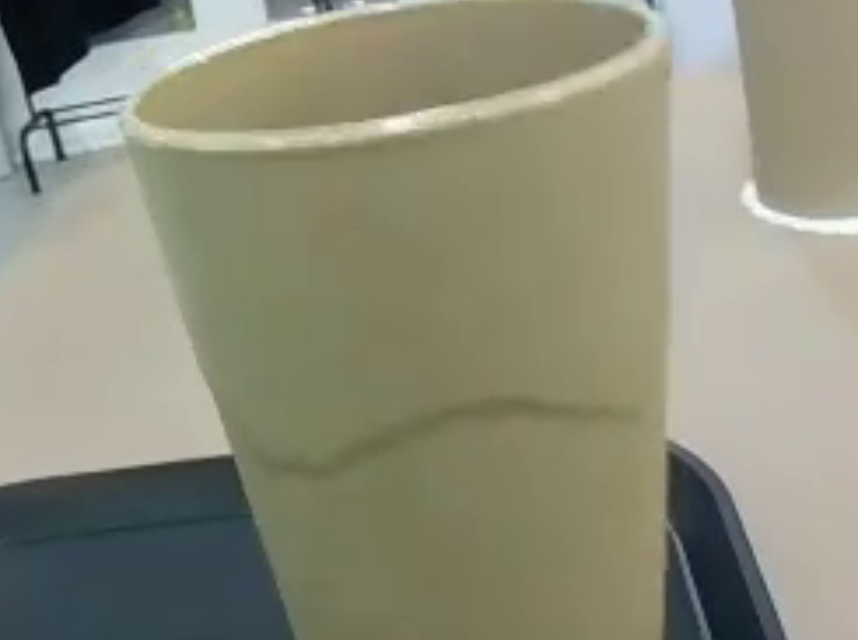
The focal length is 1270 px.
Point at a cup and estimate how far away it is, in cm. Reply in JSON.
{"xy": [407, 201], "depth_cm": 15.9}
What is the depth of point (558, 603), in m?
0.20
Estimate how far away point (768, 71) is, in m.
0.49
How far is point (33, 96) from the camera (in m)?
3.68
